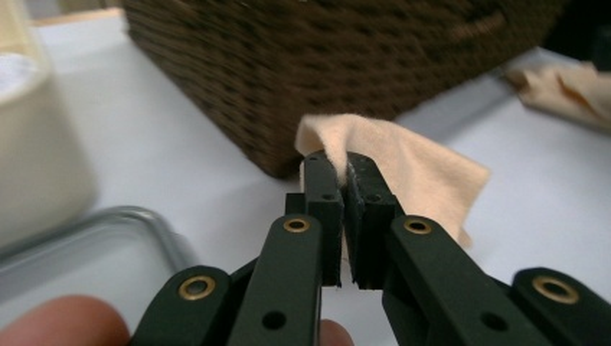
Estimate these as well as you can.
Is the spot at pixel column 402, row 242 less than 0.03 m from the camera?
no
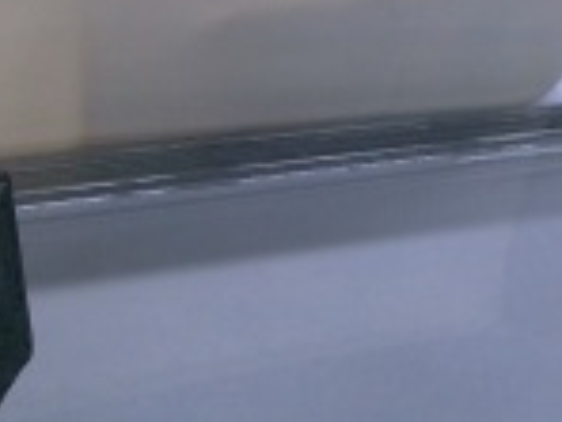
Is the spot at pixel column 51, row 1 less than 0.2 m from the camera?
yes
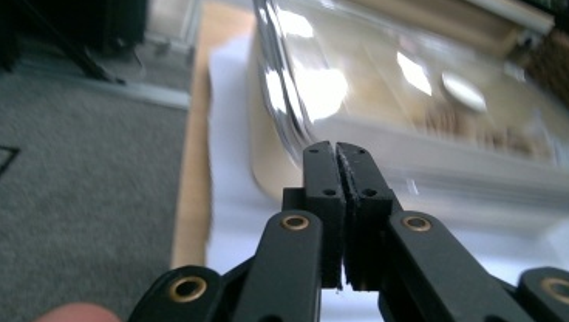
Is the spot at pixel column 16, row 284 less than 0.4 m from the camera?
no
